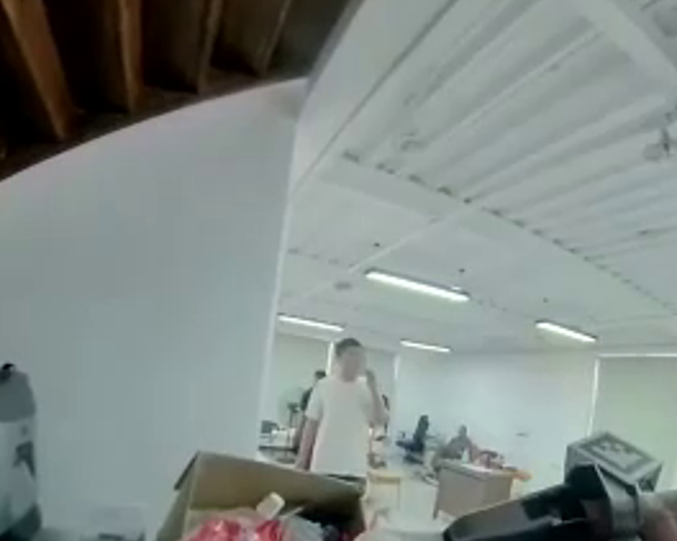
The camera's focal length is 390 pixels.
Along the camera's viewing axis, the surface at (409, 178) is 2.74 meters out.
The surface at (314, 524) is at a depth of 0.98 meters.
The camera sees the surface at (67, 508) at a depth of 1.02 meters.
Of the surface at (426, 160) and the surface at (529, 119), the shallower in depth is the surface at (529, 119).
